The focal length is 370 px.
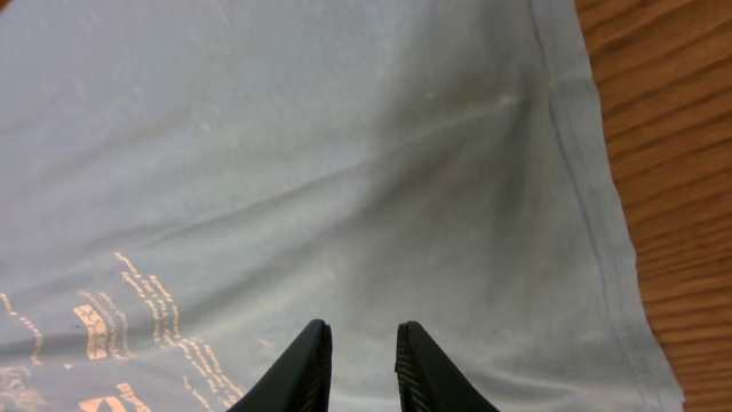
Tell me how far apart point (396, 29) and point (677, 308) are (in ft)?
0.578

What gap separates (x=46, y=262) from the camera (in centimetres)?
24.7

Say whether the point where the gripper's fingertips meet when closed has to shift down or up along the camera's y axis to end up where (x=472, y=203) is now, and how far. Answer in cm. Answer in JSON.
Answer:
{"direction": "up", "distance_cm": 3.5}

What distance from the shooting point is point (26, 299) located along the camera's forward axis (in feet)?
0.872

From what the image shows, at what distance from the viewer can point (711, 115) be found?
0.449 feet

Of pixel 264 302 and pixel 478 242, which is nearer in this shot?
pixel 478 242

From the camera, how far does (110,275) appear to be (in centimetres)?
23.8

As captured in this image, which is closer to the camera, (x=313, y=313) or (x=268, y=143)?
(x=268, y=143)

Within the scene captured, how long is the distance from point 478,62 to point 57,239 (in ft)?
0.885

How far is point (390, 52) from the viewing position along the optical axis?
0.500ft

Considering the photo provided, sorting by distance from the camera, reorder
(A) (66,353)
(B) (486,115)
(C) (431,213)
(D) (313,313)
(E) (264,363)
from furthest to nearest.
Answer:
(A) (66,353)
(E) (264,363)
(D) (313,313)
(C) (431,213)
(B) (486,115)

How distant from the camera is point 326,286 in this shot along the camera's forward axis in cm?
20.5

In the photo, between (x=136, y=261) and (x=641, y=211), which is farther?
(x=136, y=261)

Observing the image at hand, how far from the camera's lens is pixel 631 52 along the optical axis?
0.441 feet

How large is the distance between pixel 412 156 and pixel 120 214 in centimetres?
17.4

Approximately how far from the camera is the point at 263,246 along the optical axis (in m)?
0.204

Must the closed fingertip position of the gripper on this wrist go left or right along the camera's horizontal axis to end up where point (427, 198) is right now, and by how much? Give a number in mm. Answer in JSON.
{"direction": "right", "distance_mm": 30}

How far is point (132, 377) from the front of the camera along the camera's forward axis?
0.274 metres

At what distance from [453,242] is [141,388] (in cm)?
26.2

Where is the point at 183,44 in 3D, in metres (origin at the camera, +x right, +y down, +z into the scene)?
(-0.083, -0.074, 0.170)

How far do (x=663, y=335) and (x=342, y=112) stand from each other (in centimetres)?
18.3

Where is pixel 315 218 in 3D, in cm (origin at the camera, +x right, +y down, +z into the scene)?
(-2.4, 0.7, 19.0)

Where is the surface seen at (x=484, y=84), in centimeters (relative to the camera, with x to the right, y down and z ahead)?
(4.9, -4.9, 14.9)

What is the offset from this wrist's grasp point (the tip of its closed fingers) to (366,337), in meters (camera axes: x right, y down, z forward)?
(0.002, 0.041, 0.117)

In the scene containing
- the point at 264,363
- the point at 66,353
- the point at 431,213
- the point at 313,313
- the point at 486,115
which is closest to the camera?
the point at 486,115

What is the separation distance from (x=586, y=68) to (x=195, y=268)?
0.724 ft

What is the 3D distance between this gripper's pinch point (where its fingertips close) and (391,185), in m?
0.092
